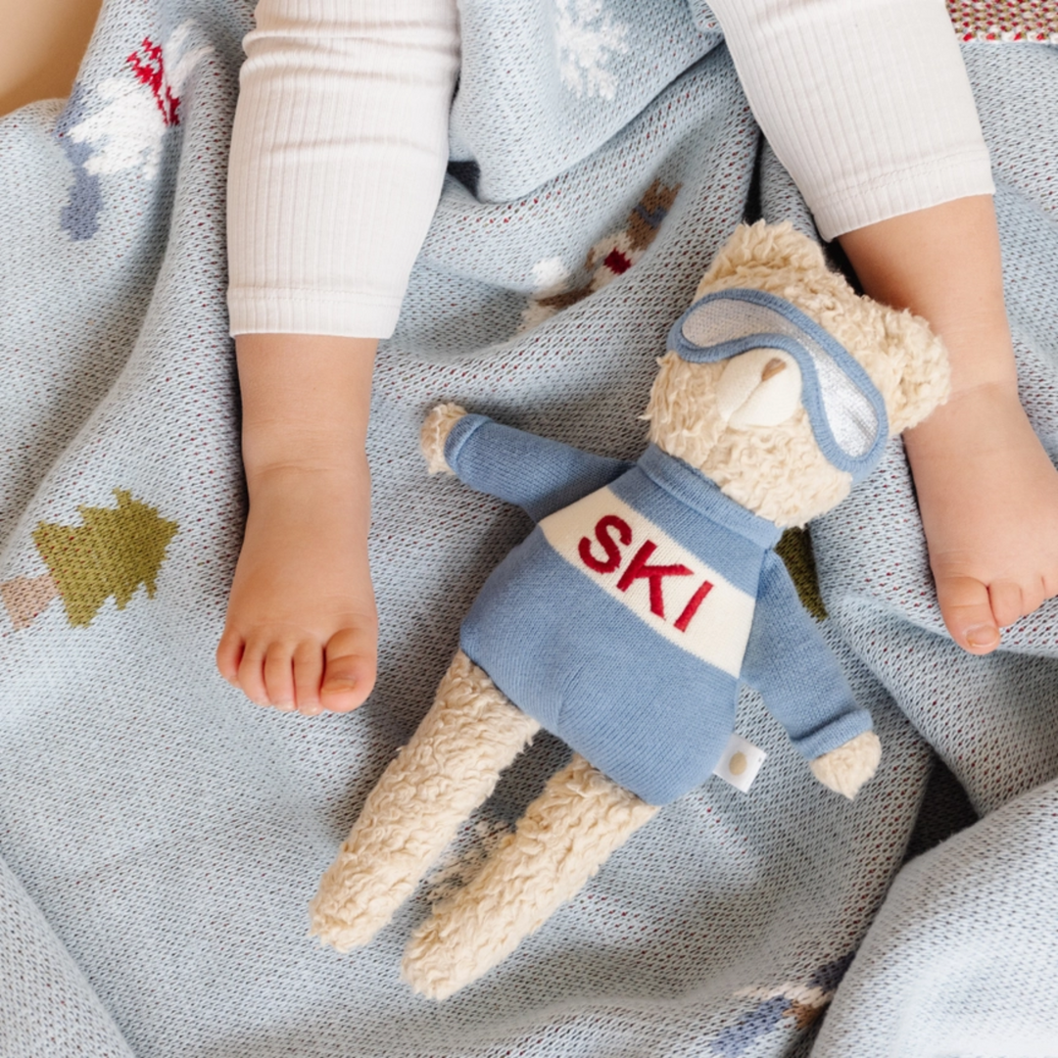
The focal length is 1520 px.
Work out how far the plush teddy bear toy is from the camera's viewpoint. (in centimeters) Roughly is fine.
Answer: 65 cm
distance camera the point at (326, 506)
(in centimeters) Roughly is fine.
Answer: 72 cm
Please report the distance between the lens and the blue knit sweater. (in centimeters) Roughly is fine.
Answer: 65 cm
